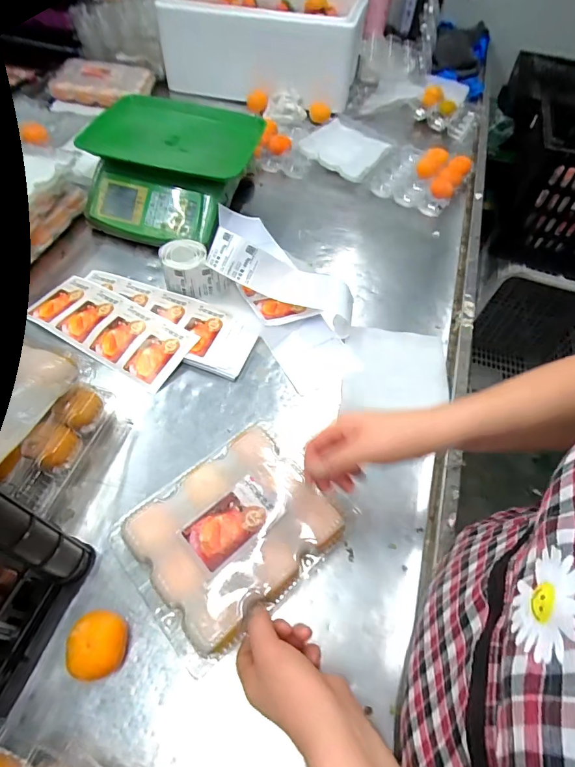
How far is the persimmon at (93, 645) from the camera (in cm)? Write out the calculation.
Opposite edges: (96, 609), (96, 680)
Actual size ≈ 6.7 cm
Apparent size = 680 - 609 = 71 px
Focal length ≈ 410 px
Depth = focal length × actual size / apparent size = 410 × 6.7 / 71 = 38.7 cm
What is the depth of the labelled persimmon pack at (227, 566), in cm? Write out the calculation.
Opposite edges: (149, 608), (302, 471)
Actual size ≈ 22.1 cm
Apparent size = √((302 - 149)² + (608 - 471)²) = 205 px
Depth = focal length × actual size / apparent size = 410 × 22.1 / 205 = 44.2 cm
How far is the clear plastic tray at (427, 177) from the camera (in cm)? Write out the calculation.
Opposite edges: (381, 160), (458, 190)
Actual size ≈ 18.2 cm
Apparent size = √((458 - 381)² + (190 - 160)²) = 83 px
Depth = focal length × actual size / apparent size = 410 × 18.2 / 83 = 89.9 cm
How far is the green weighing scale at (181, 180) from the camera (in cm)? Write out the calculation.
Opposite edges: (74, 142), (259, 142)
Actual size ≈ 34.5 cm
Apparent size = 259 - 74 = 185 px
Depth = focal length × actual size / apparent size = 410 × 34.5 / 185 = 76.5 cm
